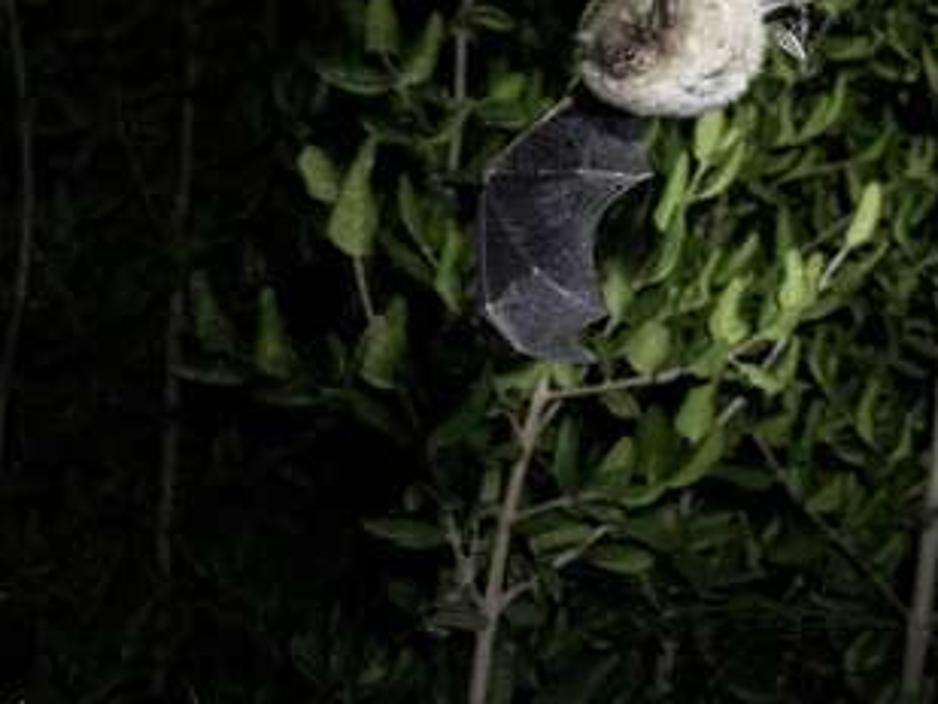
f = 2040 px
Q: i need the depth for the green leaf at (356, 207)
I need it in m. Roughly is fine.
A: ~0.49 metres
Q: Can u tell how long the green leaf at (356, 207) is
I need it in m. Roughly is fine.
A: ~0.03 metres
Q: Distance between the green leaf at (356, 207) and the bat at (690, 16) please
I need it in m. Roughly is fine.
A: ~0.09 metres
